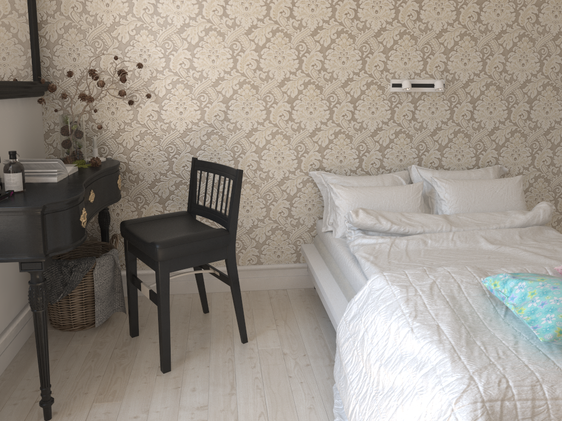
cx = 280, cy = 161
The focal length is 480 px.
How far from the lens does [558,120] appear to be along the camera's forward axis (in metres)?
3.02

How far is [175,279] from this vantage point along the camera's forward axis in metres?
2.86

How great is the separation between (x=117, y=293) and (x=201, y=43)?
1425 mm

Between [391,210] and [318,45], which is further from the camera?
[318,45]

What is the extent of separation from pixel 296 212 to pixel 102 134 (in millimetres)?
1195

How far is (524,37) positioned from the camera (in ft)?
9.54

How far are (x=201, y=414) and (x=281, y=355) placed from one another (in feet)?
1.66

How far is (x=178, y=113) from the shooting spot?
2721 mm

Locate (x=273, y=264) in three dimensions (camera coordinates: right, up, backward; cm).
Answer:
(-4, -62, -293)

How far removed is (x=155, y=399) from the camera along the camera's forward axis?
1.91 meters

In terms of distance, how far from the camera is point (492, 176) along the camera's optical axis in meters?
2.86

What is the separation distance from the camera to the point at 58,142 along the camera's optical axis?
267 cm

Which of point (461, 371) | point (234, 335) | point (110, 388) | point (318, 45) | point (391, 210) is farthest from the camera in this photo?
point (318, 45)

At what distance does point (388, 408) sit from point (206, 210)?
1316 mm

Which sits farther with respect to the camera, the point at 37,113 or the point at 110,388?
the point at 37,113

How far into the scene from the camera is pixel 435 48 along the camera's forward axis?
2.85m

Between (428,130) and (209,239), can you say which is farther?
(428,130)

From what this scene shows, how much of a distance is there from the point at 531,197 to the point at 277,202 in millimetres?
1628

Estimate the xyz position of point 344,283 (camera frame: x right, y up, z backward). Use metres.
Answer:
(0.30, -0.56, -2.24)

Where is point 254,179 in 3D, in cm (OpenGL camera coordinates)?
(-16, -10, -284)

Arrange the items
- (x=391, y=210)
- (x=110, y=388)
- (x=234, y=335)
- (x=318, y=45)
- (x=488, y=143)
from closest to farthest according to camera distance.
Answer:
(x=110, y=388) → (x=234, y=335) → (x=391, y=210) → (x=318, y=45) → (x=488, y=143)

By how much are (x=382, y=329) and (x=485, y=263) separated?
0.74 meters

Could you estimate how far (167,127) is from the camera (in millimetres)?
2727
